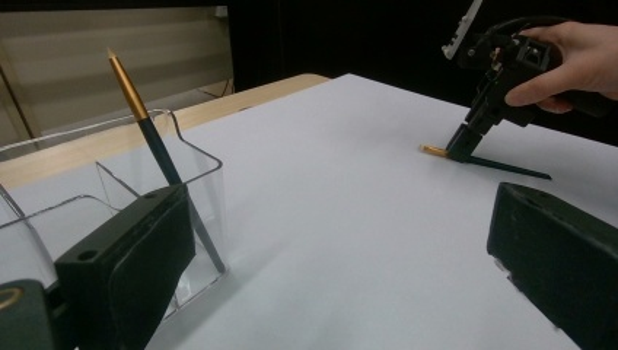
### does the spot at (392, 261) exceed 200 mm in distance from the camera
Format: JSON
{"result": true}

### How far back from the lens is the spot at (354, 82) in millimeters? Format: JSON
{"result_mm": 606}

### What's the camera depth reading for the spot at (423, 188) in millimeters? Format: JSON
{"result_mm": 323}

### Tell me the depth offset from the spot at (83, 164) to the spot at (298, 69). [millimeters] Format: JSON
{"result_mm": 1357}

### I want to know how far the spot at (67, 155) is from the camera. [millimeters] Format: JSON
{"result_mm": 164}

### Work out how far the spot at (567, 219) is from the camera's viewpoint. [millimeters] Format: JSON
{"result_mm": 67}

